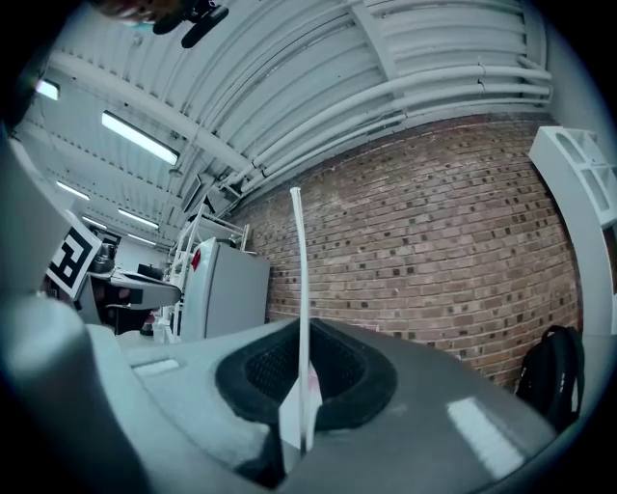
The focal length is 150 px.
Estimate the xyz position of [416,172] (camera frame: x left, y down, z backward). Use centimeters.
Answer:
(-76.6, -53.1, -82.9)

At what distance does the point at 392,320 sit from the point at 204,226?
1904 mm

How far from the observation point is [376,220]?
0.922m

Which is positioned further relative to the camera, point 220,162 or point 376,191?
point 220,162

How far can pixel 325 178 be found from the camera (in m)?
1.321

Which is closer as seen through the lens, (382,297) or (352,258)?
(382,297)

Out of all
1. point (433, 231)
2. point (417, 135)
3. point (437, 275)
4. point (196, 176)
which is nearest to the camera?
point (437, 275)

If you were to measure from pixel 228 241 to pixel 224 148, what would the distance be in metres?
1.307

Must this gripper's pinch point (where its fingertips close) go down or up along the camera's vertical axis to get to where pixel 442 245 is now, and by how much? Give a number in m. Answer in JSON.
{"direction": "up", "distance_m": 0.062}

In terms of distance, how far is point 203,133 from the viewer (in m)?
1.240

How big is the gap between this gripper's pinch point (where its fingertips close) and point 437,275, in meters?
0.873

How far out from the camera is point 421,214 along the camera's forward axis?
0.756 m

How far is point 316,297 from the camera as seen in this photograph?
3.296ft

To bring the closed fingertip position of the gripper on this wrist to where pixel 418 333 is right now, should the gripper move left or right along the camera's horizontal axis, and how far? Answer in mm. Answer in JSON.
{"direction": "right", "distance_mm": 584}

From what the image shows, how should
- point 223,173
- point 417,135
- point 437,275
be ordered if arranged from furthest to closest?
point 223,173, point 417,135, point 437,275

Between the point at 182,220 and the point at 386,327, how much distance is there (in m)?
4.772

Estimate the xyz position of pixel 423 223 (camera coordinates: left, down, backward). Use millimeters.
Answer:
(-687, -142, -737)

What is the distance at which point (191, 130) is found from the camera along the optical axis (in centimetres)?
113.6

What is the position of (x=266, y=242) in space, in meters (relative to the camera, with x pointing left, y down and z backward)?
(0.453, -0.048, -1.534)

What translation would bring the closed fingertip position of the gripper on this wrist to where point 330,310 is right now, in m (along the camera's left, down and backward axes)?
(-0.149, 0.366, -0.813)

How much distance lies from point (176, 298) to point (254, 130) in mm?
1935

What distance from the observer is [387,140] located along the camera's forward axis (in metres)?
1.045

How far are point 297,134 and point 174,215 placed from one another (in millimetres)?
3957

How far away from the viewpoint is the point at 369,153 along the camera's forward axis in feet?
3.639

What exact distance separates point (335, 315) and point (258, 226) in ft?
4.403

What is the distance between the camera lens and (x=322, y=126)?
1.123 meters

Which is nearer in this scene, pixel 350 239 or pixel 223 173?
pixel 350 239
